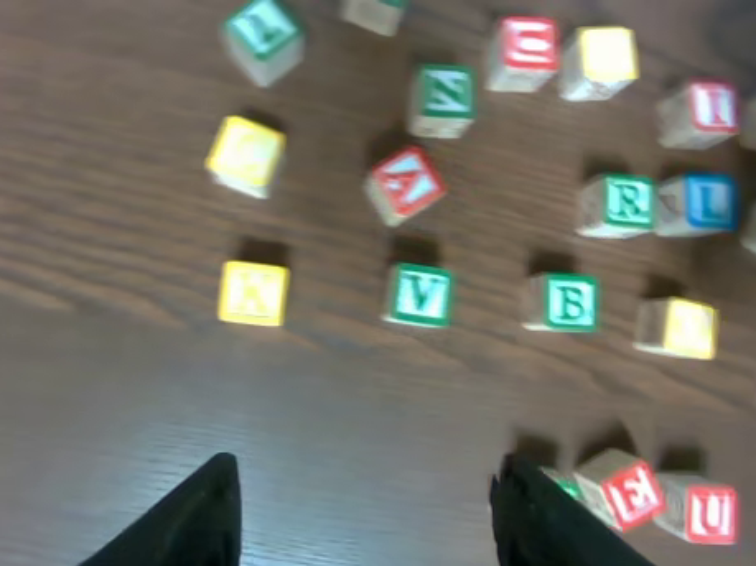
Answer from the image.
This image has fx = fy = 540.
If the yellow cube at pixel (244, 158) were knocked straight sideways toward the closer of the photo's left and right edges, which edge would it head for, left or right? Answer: Left
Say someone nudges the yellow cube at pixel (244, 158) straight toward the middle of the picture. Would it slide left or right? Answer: Right
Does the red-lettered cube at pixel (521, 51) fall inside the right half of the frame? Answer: Yes
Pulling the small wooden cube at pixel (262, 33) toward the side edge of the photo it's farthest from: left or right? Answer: Right
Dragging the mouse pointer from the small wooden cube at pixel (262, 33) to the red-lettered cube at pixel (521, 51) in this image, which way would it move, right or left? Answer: Right
